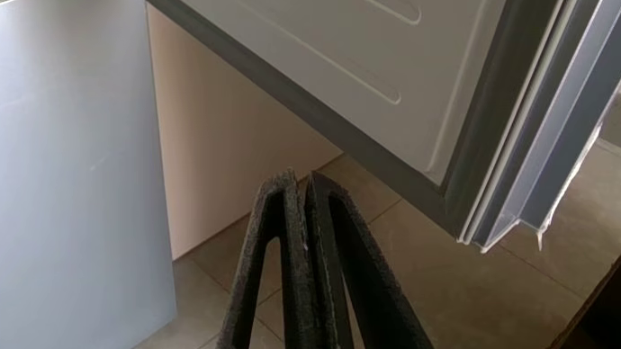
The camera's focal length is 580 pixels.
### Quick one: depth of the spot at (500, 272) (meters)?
Around 1.408 m

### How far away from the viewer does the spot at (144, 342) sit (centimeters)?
Around 116.6 cm

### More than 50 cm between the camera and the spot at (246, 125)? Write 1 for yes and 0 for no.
1

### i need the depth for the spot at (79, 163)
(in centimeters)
Around 78.6 cm

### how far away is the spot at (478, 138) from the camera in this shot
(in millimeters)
Around 341 mm

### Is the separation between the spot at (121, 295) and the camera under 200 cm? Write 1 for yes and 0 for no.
1

